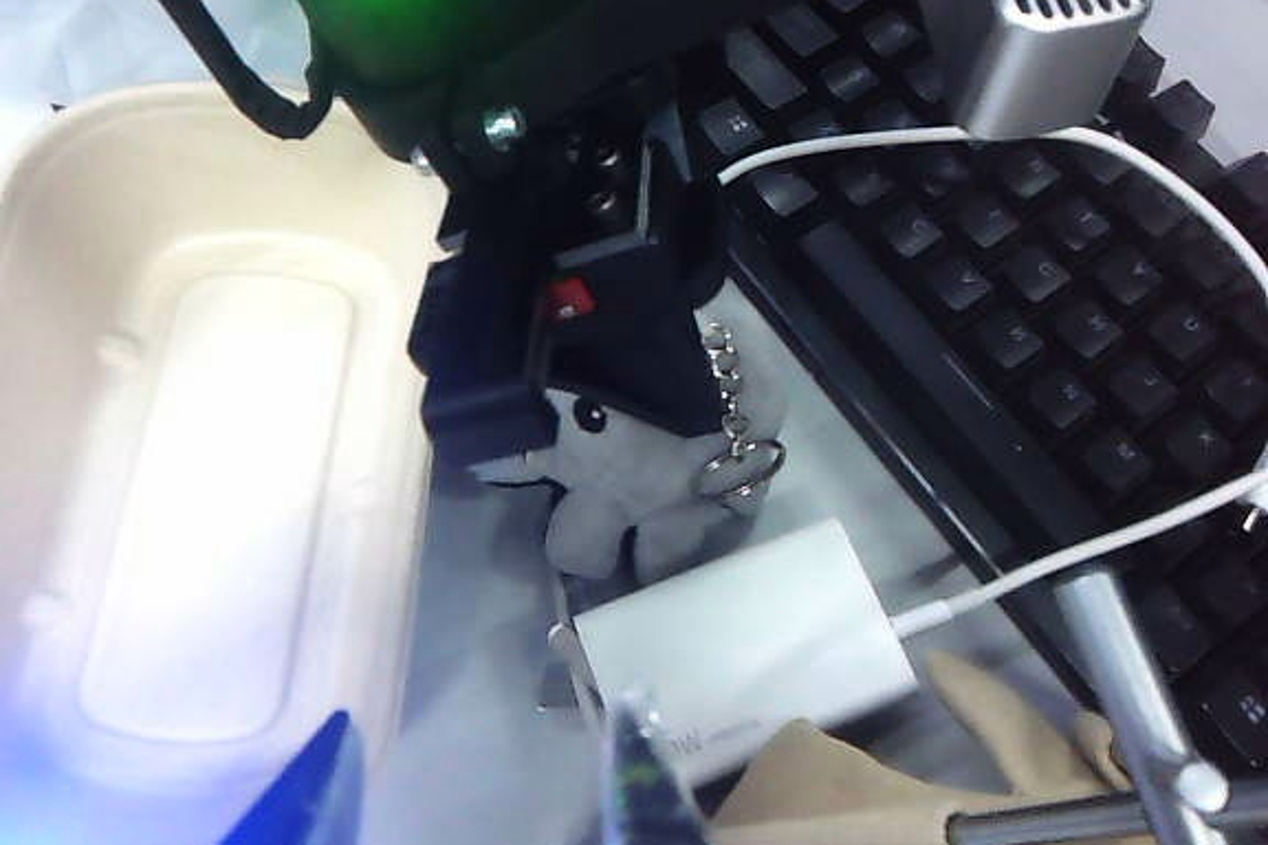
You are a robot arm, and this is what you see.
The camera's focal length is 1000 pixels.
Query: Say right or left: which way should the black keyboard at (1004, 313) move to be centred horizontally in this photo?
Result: left
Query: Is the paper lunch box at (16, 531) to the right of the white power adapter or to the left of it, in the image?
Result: left
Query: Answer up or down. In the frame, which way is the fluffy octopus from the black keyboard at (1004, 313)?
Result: down
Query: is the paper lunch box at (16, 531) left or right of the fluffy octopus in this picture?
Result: left
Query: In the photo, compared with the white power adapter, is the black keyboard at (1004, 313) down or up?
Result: up
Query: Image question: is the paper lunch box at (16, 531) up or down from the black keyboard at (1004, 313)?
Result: down
